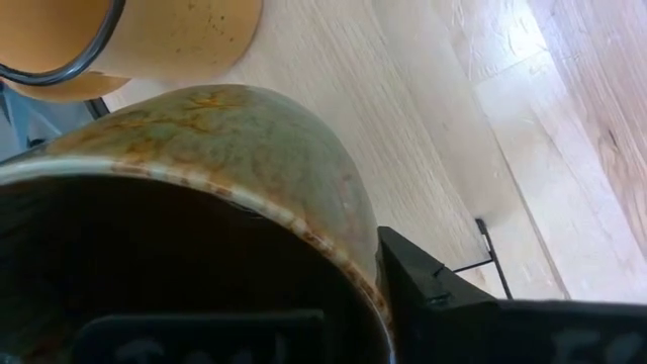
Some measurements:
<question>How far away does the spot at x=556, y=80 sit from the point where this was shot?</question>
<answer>About 19.1 centimeters from the camera.</answer>
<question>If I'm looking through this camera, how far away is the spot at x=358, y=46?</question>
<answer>About 22.0 centimeters.</answer>
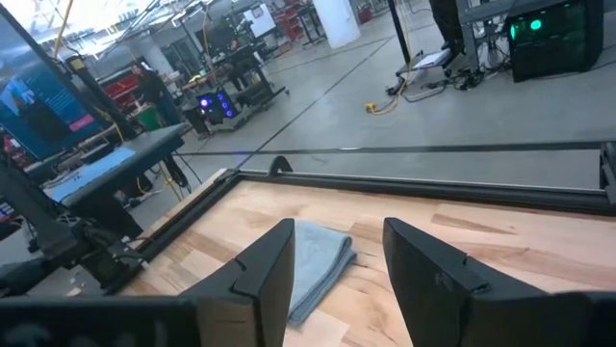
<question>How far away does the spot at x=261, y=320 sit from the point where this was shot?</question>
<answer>About 6.2 centimeters from the camera.</answer>
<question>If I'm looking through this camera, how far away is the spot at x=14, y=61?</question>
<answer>About 79.6 centimeters.</answer>
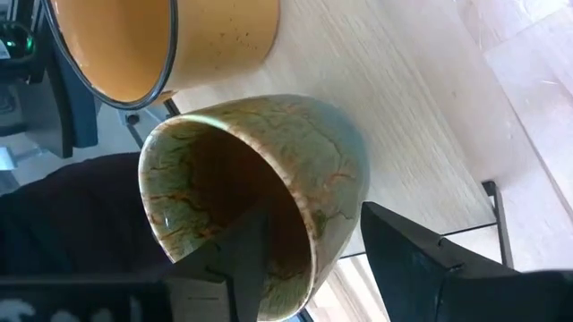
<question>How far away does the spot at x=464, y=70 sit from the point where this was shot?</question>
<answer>About 19.6 centimeters from the camera.</answer>
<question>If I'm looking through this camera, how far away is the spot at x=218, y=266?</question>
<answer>About 6.1 centimeters.</answer>
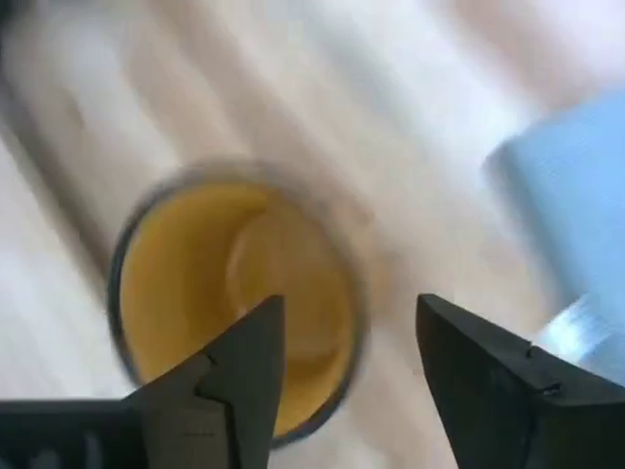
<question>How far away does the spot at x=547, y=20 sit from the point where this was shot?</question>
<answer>About 21.5 centimeters from the camera.</answer>
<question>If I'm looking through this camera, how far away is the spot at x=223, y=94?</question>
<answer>About 27.3 centimeters.</answer>
